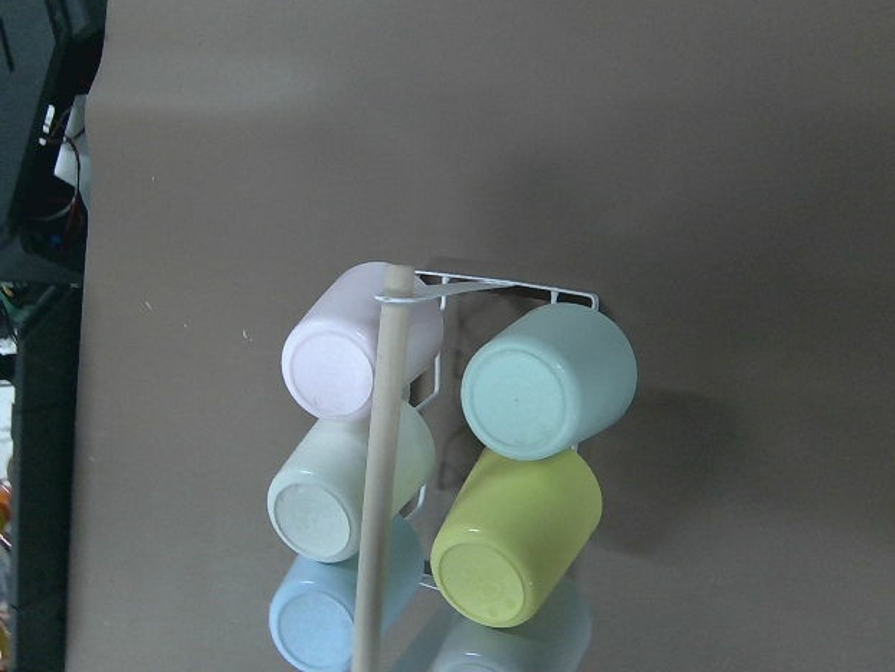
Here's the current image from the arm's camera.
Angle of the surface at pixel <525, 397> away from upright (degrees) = 86
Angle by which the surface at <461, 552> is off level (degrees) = 14
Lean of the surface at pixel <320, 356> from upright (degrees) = 75
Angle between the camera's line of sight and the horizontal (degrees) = 67
